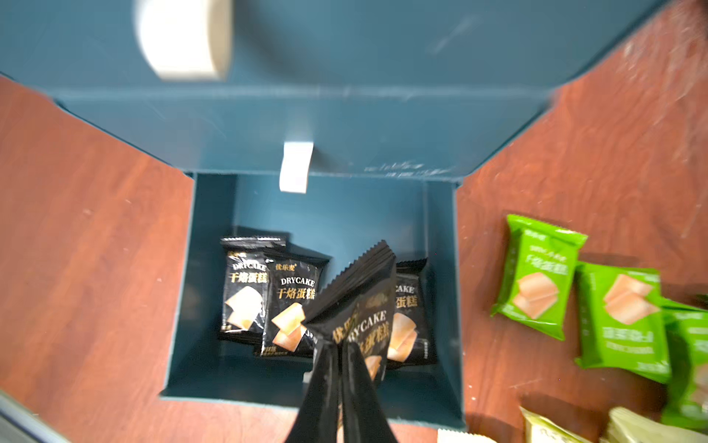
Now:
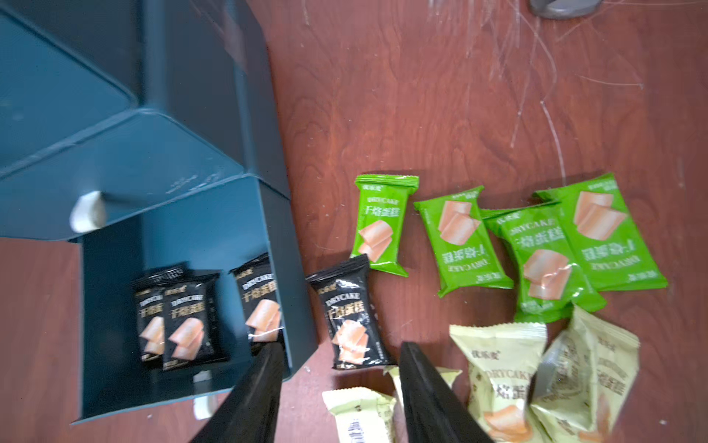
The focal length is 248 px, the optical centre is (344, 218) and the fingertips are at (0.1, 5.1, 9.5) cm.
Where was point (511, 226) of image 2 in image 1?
[689, 325]
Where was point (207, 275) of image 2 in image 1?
[315, 258]
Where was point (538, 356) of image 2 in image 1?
out of view
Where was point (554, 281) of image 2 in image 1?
out of view
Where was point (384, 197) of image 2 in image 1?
[547, 249]
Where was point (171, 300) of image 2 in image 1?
[280, 277]
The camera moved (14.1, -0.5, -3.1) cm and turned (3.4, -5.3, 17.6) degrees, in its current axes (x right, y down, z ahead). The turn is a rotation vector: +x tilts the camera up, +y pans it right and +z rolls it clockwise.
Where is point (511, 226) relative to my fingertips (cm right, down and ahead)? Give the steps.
Same point in image 1: (689, 325)
Lens distortion: small
Corrected for the turn = (689, 325) rotated by (-3.4, 5.3, -17.6) degrees = (797, 227)
Shift in x = 797 - 511 = 286 px
Pixels from centre = 797 - 344 = 453 px
Depth = (focal length * move right - pixels from centre * move ahead) / shift = (248 * 14.1 - 453 * (-3.1)) / 286 = (3496.8 - (-1404.3)) / 286 = 4901.1 / 286 = 17.1 cm
Right of the camera = (x - centre x) * depth / focal length = (511 - 344) * 17.1 / 248 = 11.5 cm
Down from the camera = (y - centre y) * depth / focal length = (226 - 218) * 17.1 / 248 = 0.6 cm
Offset = (right, down, depth) - fingertips = (11.5, 0.6, 17.1) - (0.1, 5.1, 9.5) = (11.4, -4.5, 7.6) cm
Between the fingers? no
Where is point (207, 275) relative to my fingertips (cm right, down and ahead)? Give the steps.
Same point in image 1: (315, 258)
Lens distortion: small
Corrected for the turn = (315, 258) rotated by (-3.4, 5.3, -17.6) degrees = (353, 276)
Shift in x = 353 - 207 = 146 px
Pixels from centre = 353 - 344 = 9 px
Depth = (focal length * move right - pixels from centre * move ahead) / shift = (248 * 14.1 - 9 * (-3.1)) / 146 = (3496.8 - (-27.9)) / 146 = 3524.7 / 146 = 24.1 cm
Right of the camera ~ -13.3 cm
Down from the camera ~ 5.2 cm
Offset = (right, down, depth) - fingertips = (-13.3, 5.2, 24.1) - (0.1, 5.1, 9.5) = (-13.4, 0.1, 14.6) cm
Between the fingers? no
